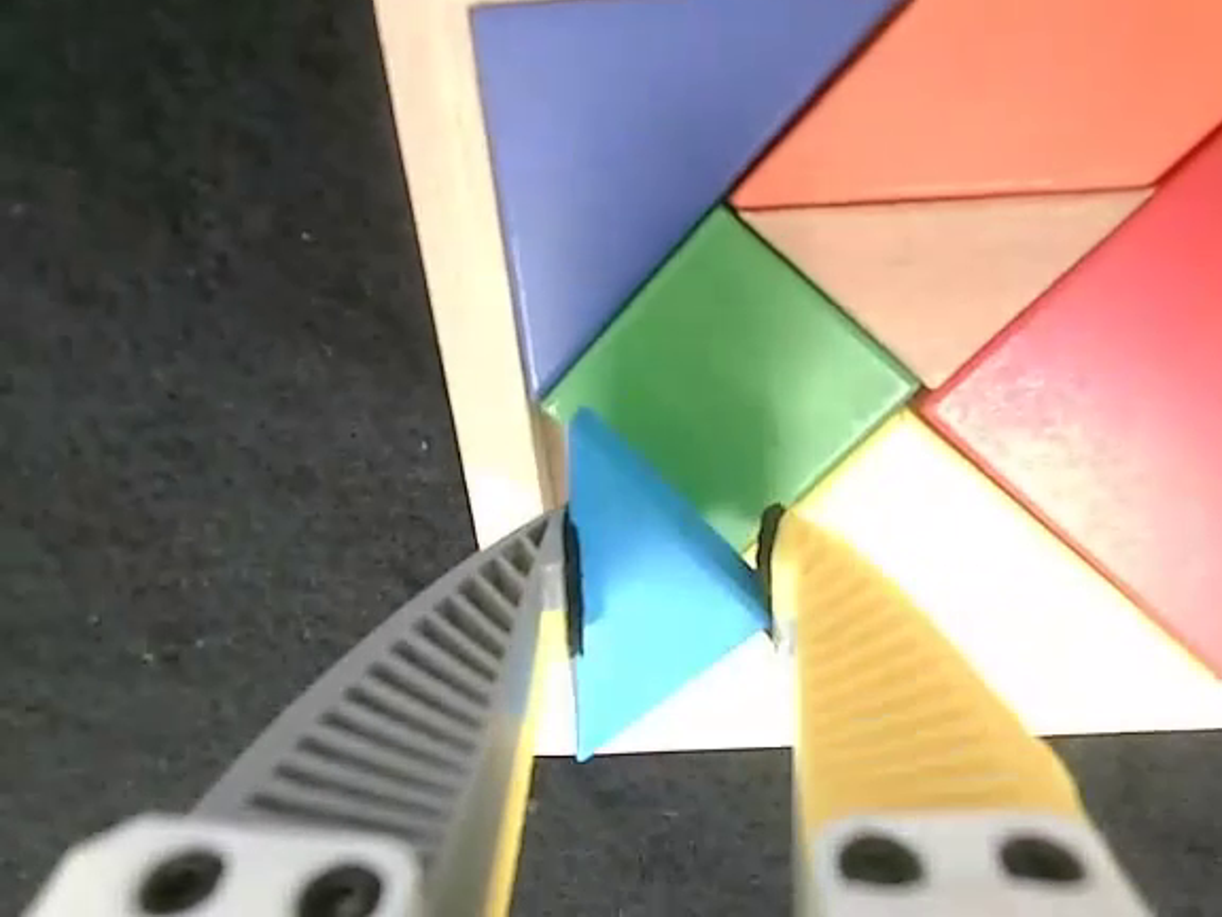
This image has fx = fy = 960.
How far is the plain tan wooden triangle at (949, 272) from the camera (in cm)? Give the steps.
Physical size ≈ 2.3 cm
Opposite edges: (945, 200), (956, 369)
Size in pixels = √((956 − 945)² + (369 − 200)²) = 169 px
Depth = focal length × physical size / size in pixels = 960 × 2.3 / 169 = 13.1 cm
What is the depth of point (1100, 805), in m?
0.17
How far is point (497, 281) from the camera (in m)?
0.13
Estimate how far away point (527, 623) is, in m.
0.11
